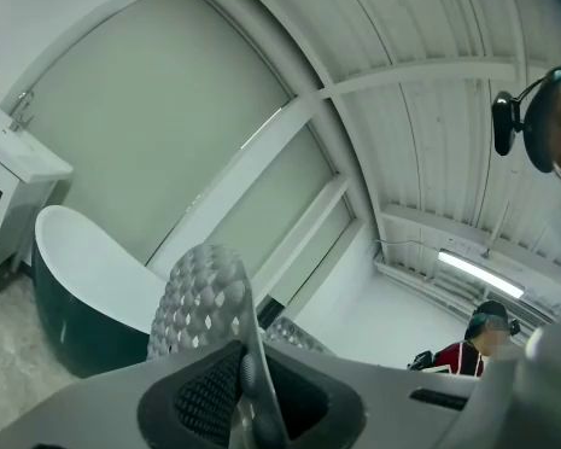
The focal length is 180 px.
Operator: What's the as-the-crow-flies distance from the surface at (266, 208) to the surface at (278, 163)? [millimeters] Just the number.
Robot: 439
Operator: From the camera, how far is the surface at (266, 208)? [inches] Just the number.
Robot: 69.0
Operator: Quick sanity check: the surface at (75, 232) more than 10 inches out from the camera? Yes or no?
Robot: yes
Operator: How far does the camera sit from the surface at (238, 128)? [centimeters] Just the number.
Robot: 140.9
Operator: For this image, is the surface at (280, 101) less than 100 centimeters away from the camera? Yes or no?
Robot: no
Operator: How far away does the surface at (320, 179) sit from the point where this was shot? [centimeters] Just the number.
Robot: 213.7
